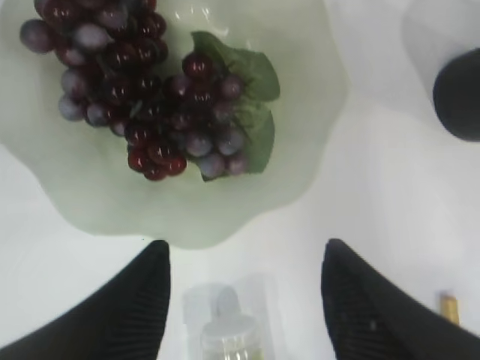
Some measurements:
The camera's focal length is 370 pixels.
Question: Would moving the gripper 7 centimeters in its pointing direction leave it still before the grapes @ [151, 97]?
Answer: Yes

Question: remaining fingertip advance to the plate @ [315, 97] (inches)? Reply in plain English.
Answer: In the pointing direction, the distance still to close between the jaws and the plate @ [315, 97] is 6.5 inches.

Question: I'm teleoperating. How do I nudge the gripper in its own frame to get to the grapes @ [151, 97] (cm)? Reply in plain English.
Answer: Measured from the fingertips in the end effector's frame, the grapes @ [151, 97] lies 5.9 centimeters left, 3.1 centimeters up and 13.2 centimeters forward.

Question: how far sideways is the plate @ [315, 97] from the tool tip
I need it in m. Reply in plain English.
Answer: The lateral move that lines the hand up with the plate @ [315, 97] is 0.051 meters right.

